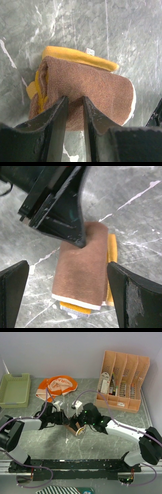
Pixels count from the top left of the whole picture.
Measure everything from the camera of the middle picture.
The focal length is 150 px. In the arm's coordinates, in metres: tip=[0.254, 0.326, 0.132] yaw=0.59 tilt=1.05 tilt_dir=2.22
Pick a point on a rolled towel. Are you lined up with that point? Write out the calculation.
Rolled towel: pixel (81, 267)
Going straight down, the gripper lands at: (73, 267)
Gap right in the image ≈ 0.011 m
Gap up in the image ≈ 0.000 m
Image right, in the arm's axes = (cos(yaw), sin(yaw)) = (cos(0.59), sin(0.59)) = (0.831, 0.556)
Image up, in the arm's axes = (-sin(yaw), cos(yaw)) = (-0.556, 0.831)
Move = gap right × image right + gap up × image up = 0.011 × (0.831, 0.556) + 0.000 × (-0.556, 0.831) = (0.009, 0.006) m
Goal = tip + move = (0.254, 0.326) + (0.009, 0.006) = (0.263, 0.332) m
Length of the move = √(0.009² + 0.006²) = 0.011 m
Lined up (within 0.02 m)? 0.011 < 0.02, so yes
